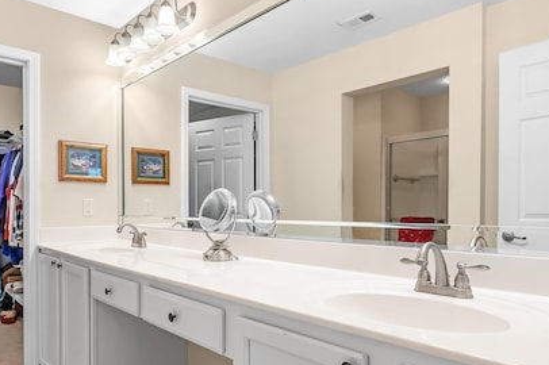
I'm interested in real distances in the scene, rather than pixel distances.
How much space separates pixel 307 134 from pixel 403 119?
1.40 ft

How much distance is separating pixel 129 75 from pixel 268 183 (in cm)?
149

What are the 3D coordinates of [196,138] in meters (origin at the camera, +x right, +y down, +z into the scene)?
(-0.42, -0.24, 2.20)

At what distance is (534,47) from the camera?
1.11m

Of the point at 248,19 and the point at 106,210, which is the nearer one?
the point at 248,19

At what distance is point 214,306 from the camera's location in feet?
3.82

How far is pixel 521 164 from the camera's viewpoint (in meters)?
1.13

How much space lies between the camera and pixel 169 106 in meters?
2.41

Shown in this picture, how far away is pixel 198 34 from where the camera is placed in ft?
7.08

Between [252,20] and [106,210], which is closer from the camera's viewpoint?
[252,20]

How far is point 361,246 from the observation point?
4.65 ft

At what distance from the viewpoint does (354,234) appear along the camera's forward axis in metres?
1.51

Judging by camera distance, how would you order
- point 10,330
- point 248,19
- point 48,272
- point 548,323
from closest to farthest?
point 548,323, point 248,19, point 48,272, point 10,330

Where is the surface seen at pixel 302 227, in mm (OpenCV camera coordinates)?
(109, 186, 1708)

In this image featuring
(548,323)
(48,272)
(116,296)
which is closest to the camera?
(548,323)

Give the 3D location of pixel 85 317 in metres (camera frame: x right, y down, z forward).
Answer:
(-0.86, 0.61, 1.82)

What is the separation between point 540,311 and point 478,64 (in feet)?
2.20

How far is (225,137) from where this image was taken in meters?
2.04

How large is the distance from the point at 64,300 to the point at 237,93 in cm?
136

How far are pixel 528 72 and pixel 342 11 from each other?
26.2 inches

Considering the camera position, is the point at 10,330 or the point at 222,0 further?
the point at 10,330

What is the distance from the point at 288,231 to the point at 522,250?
859 mm

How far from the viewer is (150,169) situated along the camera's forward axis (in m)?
2.56
